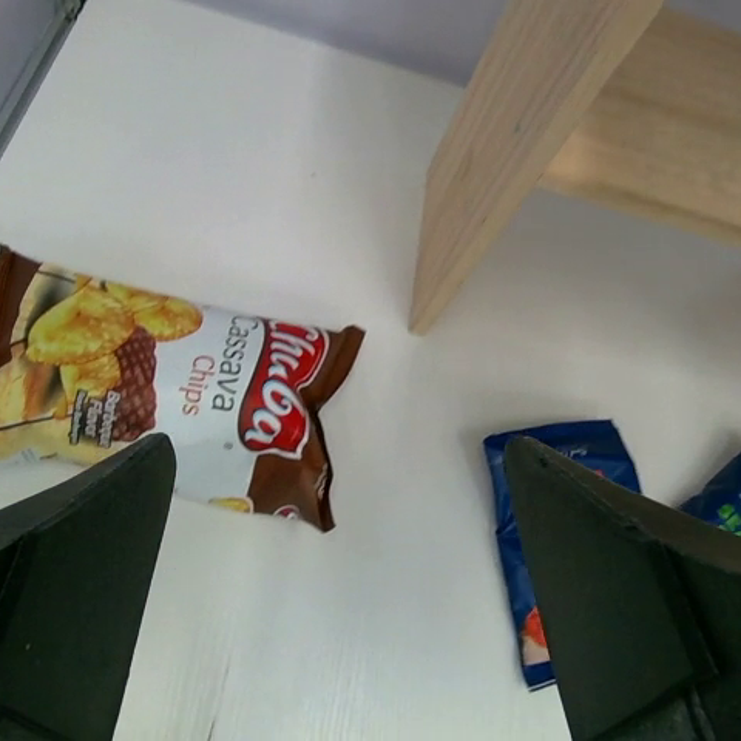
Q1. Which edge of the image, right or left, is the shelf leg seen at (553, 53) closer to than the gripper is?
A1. right

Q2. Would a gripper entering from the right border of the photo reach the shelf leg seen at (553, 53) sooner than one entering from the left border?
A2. yes

